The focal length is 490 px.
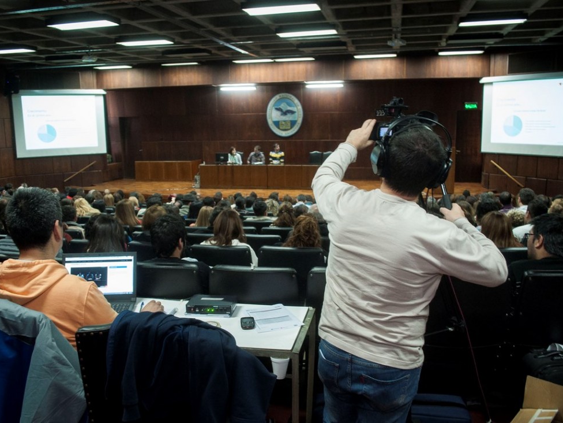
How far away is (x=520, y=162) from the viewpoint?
11126 millimetres

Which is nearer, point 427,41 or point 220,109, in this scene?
point 427,41

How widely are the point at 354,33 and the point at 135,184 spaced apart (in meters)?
7.96

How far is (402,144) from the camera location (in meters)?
1.46

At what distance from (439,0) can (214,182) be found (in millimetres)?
7891

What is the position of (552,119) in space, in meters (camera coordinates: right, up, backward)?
(5.52, 1.87, -10.00)

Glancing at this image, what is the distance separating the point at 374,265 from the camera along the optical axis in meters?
1.47

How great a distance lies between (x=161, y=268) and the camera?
301 cm

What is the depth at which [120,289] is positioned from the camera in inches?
114

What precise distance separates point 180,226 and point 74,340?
1.49 m

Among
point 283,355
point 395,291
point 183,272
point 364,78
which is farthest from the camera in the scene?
point 364,78

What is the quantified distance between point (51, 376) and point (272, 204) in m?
5.43

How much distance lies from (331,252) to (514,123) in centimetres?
1056

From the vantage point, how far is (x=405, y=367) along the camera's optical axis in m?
1.48

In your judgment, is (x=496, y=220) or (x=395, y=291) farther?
(x=496, y=220)

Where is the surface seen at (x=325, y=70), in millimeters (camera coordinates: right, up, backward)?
(1072, 3472, -12054)

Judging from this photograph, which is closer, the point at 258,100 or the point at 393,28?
the point at 393,28

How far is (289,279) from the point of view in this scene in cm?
296

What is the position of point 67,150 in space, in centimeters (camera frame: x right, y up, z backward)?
(-581, 165, -1328)

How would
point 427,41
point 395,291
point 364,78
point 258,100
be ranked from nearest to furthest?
point 395,291
point 427,41
point 364,78
point 258,100

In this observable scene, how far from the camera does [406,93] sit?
522 inches

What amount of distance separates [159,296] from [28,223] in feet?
4.31
